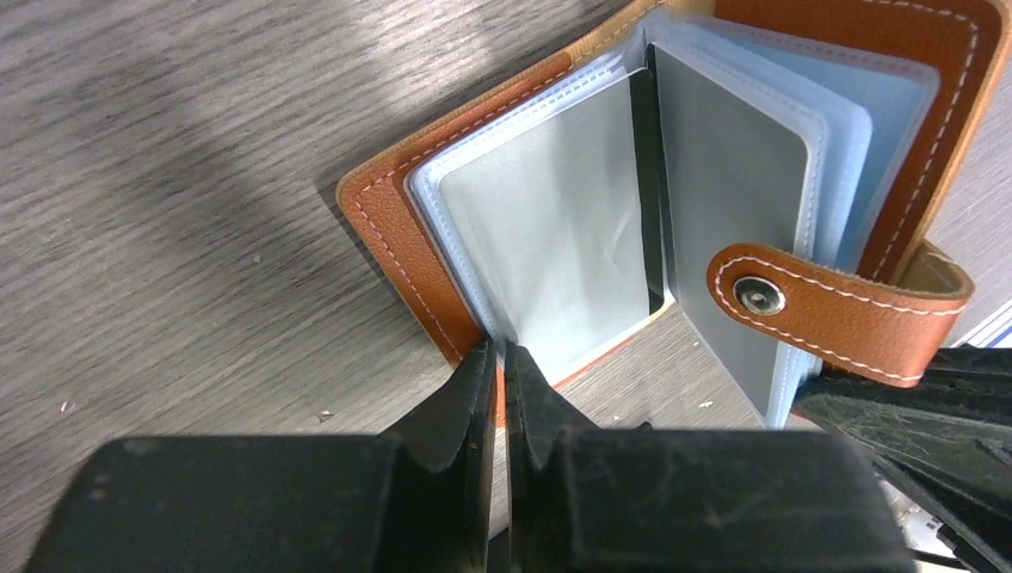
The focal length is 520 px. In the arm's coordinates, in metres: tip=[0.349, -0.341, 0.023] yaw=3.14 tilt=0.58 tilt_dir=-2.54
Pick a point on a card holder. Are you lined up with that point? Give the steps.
Card holder: at (849, 310)
Spot straight below the gripper: (487, 341)
Error right in the image ≈ 0.036 m
Error up in the image ≈ 0.043 m
Image right, in the arm's axes = (cos(yaw), sin(yaw)) = (cos(3.14), sin(3.14)) = (-1.000, 0.002)
Image up, in the arm's axes = (-sin(yaw), cos(yaw)) = (-0.002, -1.000)
Move = error right * image right + error up * image up = 0.036 * (-1.000, 0.002) + 0.043 * (-0.002, -1.000) = (-0.036, -0.043) m
Goal = tip + move = (0.349, -0.341) + (-0.036, -0.043) = (0.313, -0.384) m
Length of the move = sqrt((-0.036)^2 + (-0.043)^2) = 0.056 m
Lined up (within 0.02 m)? 0.056 >= 0.02, so no
